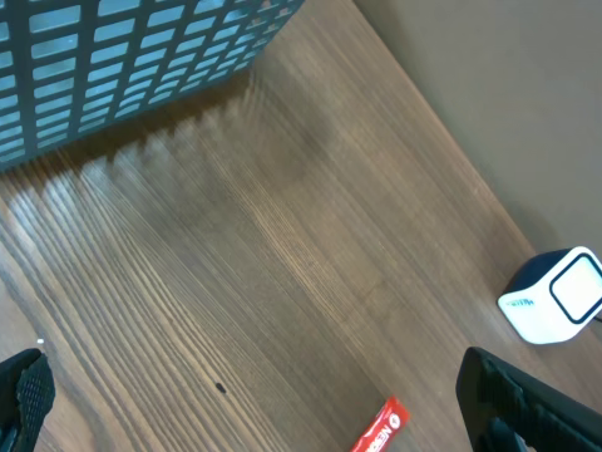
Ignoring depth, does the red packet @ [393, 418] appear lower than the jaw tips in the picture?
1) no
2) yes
2
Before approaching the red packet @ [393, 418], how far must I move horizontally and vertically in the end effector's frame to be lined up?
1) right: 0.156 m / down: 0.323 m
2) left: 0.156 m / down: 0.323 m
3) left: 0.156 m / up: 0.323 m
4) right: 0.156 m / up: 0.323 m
1
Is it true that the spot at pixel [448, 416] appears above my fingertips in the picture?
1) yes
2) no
2
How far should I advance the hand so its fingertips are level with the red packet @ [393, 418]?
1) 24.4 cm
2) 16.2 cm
1
